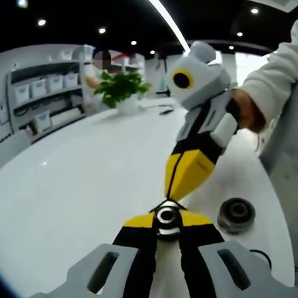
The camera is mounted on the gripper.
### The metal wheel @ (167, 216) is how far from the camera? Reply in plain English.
From the lens, the metal wheel @ (167, 216) is about 0.120m away.

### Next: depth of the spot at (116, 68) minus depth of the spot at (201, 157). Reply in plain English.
In this image, the spot at (116, 68) is behind the spot at (201, 157) by roughly 2.903m.

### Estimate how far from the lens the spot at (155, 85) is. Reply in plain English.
The depth of the spot at (155, 85) is 4.588m.

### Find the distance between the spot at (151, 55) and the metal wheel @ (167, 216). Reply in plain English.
The real-world distance between the spot at (151, 55) and the metal wheel @ (167, 216) is approximately 5.477m.

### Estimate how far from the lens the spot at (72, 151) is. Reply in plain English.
Measured from the camera, the spot at (72, 151) is 0.381m away.

